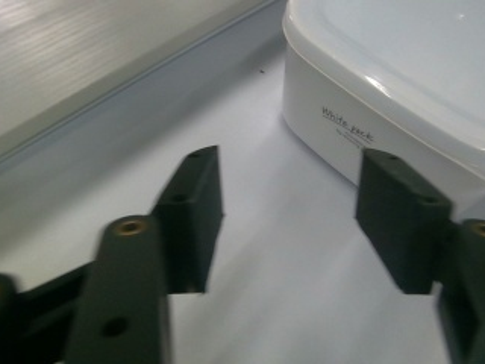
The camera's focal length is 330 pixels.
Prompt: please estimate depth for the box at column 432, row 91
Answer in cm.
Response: 10.6

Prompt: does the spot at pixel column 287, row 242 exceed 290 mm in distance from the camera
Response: no

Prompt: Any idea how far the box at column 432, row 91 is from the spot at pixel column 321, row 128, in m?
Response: 0.051

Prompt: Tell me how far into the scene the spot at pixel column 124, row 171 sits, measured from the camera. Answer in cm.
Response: 16.4

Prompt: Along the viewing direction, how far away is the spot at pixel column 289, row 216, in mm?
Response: 152

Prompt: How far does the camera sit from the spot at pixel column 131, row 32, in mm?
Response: 194

